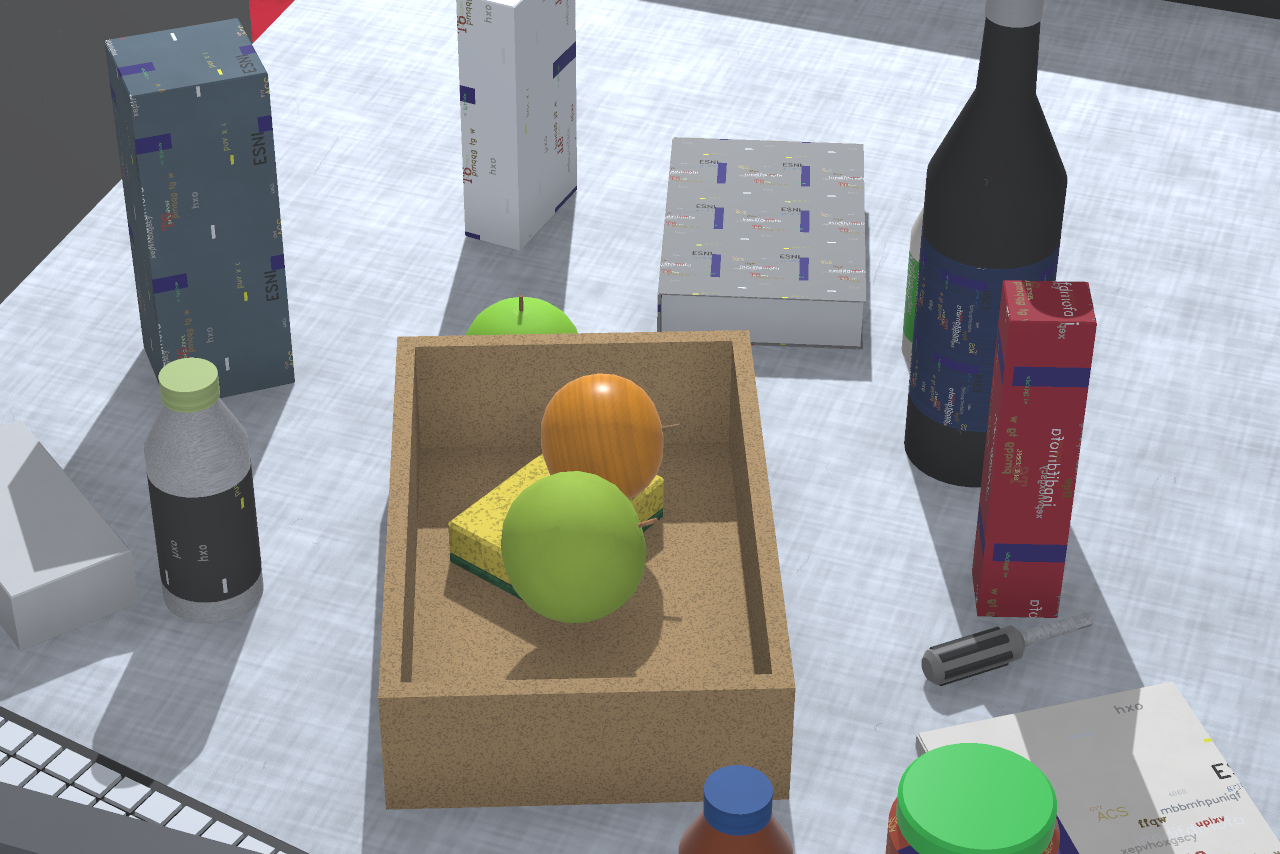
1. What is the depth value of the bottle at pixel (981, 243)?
Close to 1.43 metres.
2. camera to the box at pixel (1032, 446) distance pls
Looks like 1.37 metres.
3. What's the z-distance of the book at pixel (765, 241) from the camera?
1.67 metres from the camera.
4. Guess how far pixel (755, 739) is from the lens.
Roughly 1.30 metres.
